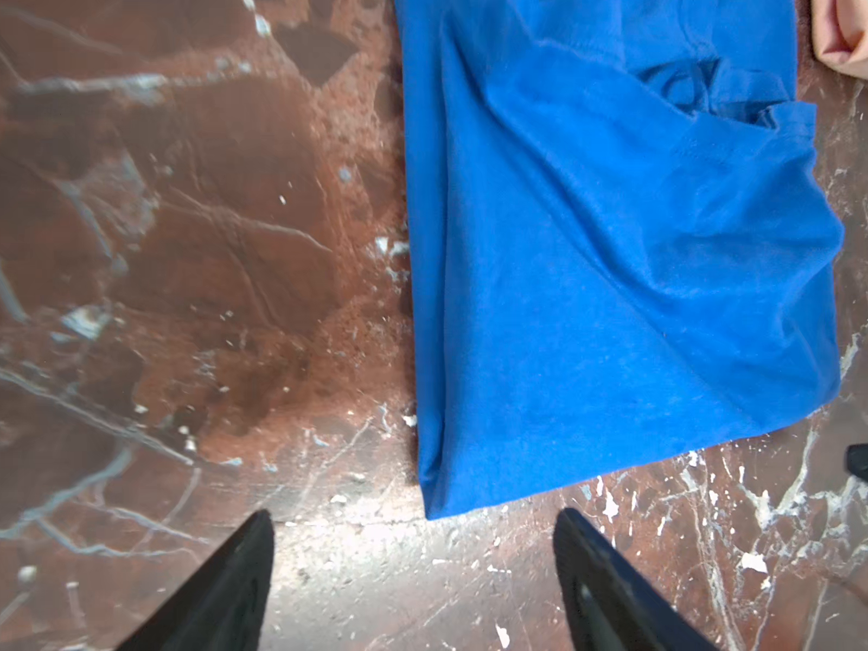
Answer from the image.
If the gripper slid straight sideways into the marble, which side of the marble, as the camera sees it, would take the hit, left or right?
Right.

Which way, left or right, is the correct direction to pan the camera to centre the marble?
Left.

